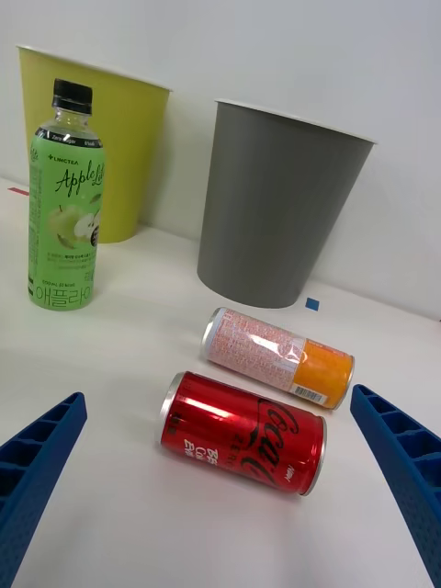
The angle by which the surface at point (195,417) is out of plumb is 36 degrees.
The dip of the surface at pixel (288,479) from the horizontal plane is 89 degrees.
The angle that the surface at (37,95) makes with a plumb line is 6 degrees.
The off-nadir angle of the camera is 64 degrees.
